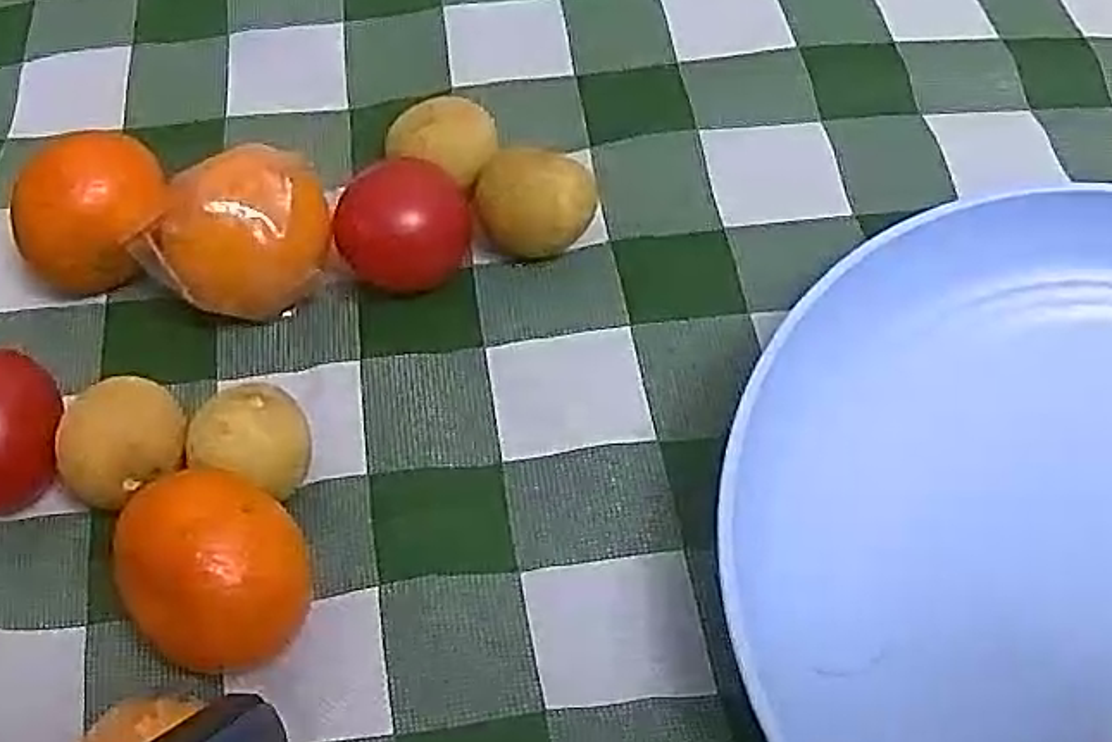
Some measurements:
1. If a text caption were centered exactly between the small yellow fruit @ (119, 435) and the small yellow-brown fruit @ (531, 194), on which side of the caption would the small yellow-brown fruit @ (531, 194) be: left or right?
right
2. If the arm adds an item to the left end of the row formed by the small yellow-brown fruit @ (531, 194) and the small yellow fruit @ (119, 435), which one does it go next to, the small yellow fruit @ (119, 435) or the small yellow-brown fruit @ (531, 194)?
the small yellow fruit
